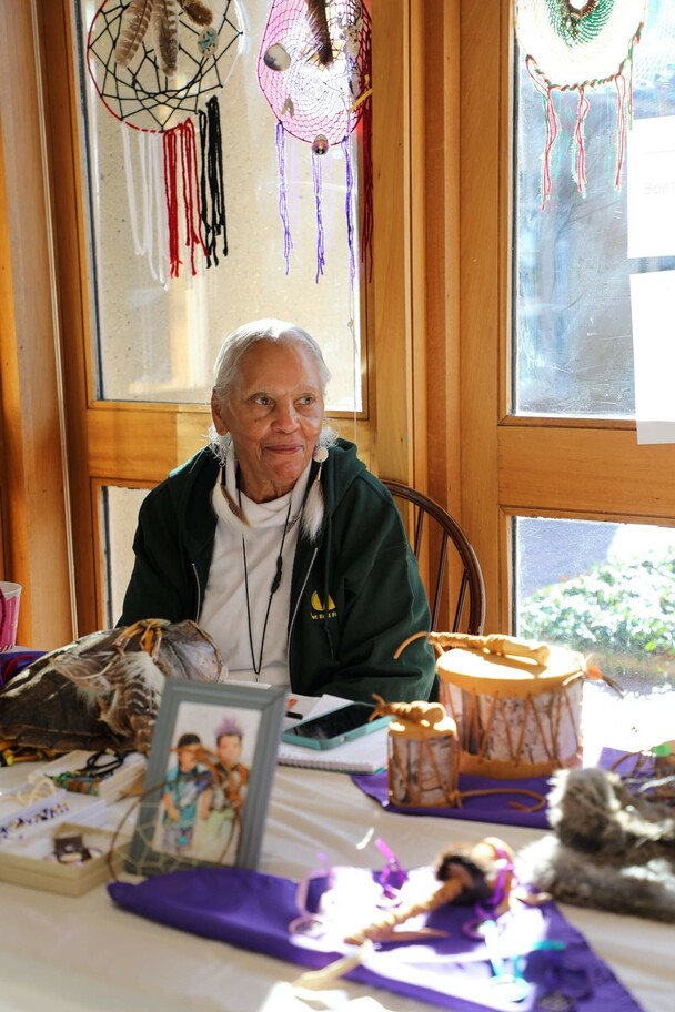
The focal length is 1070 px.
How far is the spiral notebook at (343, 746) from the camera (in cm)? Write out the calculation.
Edge pixels: (282, 735), (388, 735)
Real size ~ 13.8 cm
Apparent size = 388 - 282 = 106 px
Depth = focal length * real size / apparent size = 1070 * 13.8 / 106 = 139.3 cm
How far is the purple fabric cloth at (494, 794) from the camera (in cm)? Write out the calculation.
Edge pixels: (360, 790), (637, 760)
Real size ~ 32.2 cm
Apparent size = sqrt((637 - 360)**2 + (790 - 760)**2) = 279 px
Depth = focal length * real size / apparent size = 1070 * 32.2 / 279 = 123.5 cm
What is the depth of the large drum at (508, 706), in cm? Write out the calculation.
Edge pixels: (438, 697), (583, 697)
Real size ~ 17.1 cm
Apparent size = 583 - 438 = 145 px
Depth = focal length * real size / apparent size = 1070 * 17.1 / 145 = 126.2 cm
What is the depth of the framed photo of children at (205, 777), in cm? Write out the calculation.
Edge pixels: (224, 683), (191, 866)
Real size ~ 19.2 cm
Apparent size = sqrt((224 - 191)**2 + (866 - 683)**2) = 186 px
Depth = focal length * real size / apparent size = 1070 * 19.2 / 186 = 110.5 cm
